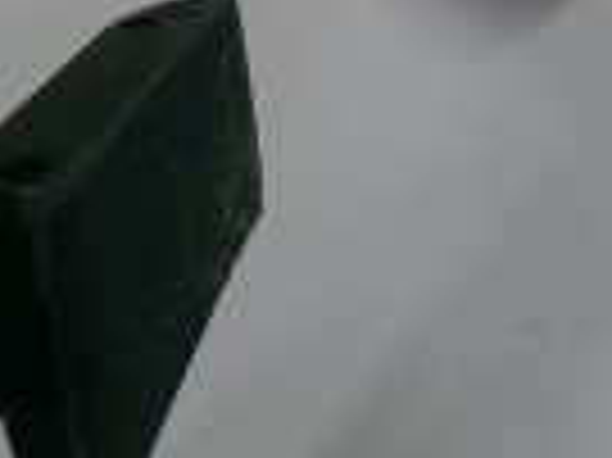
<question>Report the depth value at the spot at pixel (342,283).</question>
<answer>Its depth is about 17 centimetres.</answer>
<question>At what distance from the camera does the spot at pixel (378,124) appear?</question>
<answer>That's 18 centimetres.</answer>
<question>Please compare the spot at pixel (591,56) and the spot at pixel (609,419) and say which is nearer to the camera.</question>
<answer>The spot at pixel (609,419), I think.</answer>
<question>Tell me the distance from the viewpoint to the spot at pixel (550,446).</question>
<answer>Somewhere near 15 centimetres.</answer>
